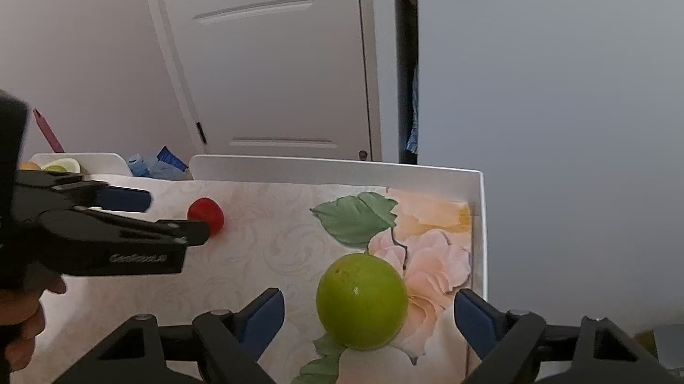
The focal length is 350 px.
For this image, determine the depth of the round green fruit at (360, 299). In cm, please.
17.8

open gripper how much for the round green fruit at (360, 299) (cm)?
5.0

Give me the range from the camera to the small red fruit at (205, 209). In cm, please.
27.1

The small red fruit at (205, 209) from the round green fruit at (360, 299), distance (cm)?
16.7

